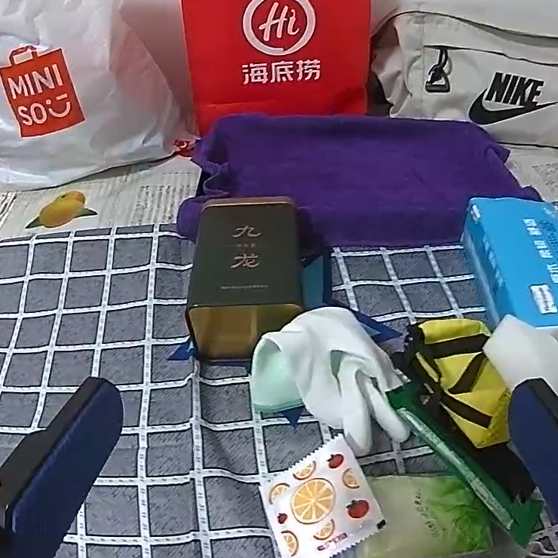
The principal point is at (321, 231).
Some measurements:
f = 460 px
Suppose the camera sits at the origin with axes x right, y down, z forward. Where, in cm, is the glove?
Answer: [1.5, 7.6, 27.5]
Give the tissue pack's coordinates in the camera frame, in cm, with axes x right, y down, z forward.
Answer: [16.6, 1.5, 32.2]
